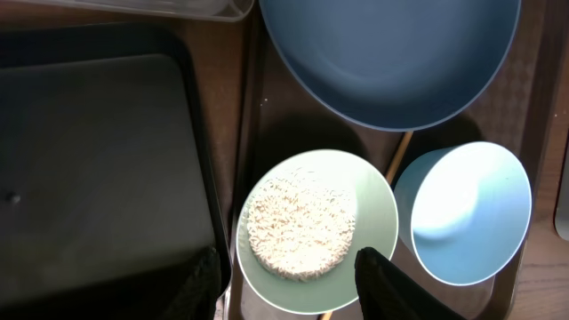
left/right shift for the pale mint bowl at (315, 297) ... 2.3 cm right
the pale mint bowl at (315, 297) camera depth ... 22.1 cm
wrist-cam vertical offset from the gripper's centerline to the pale mint bowl at (315, 297) ... 11.9 cm down
